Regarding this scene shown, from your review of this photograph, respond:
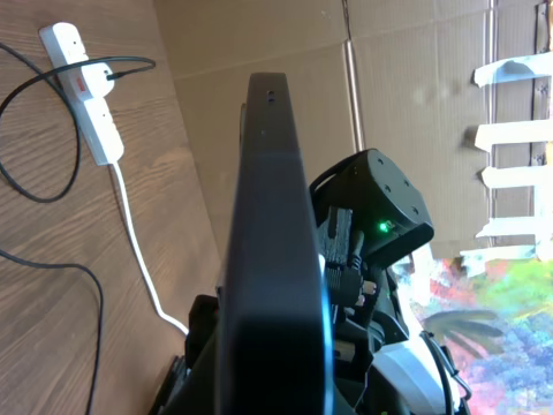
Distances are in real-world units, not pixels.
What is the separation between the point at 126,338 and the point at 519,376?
116.1 cm

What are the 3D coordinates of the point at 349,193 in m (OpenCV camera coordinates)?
(0.043, -0.009, 0.229)

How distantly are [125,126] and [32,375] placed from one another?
43.8cm

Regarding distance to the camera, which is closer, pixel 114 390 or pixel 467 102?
pixel 114 390

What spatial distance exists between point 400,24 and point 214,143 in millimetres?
517

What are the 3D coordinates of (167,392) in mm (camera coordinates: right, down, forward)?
(-196, 332, 657)

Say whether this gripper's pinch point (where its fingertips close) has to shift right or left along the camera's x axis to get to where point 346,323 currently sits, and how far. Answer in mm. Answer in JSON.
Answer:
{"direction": "right", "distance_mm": 46}

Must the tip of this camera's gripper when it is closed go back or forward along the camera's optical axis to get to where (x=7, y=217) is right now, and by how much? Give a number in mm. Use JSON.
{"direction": "forward", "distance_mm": 299}

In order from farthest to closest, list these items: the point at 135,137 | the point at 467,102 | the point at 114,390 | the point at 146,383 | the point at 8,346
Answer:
the point at 467,102 → the point at 135,137 → the point at 146,383 → the point at 114,390 → the point at 8,346

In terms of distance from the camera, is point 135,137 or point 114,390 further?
point 135,137

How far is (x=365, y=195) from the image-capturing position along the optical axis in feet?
0.73

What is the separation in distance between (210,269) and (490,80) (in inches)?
31.96

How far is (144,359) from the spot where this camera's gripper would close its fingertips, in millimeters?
614

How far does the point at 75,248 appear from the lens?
0.49 m

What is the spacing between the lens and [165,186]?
2.638 ft

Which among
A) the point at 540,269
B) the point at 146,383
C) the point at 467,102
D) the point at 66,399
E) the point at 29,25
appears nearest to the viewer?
the point at 66,399

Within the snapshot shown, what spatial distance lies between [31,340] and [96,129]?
305mm

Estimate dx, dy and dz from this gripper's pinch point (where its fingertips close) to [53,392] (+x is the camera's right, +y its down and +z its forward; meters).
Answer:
(-0.255, 0.185, 0.326)

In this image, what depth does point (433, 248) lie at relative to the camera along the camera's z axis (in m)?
1.04

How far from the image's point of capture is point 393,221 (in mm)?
230

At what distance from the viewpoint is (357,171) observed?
229 millimetres

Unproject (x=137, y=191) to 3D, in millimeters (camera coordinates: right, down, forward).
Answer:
(-260, -29, 682)

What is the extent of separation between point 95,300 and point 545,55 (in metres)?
1.02

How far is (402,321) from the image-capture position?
0.31 m

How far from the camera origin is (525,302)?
1073 mm

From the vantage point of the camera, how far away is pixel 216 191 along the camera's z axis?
3.403ft

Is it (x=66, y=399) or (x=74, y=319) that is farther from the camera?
(x=74, y=319)
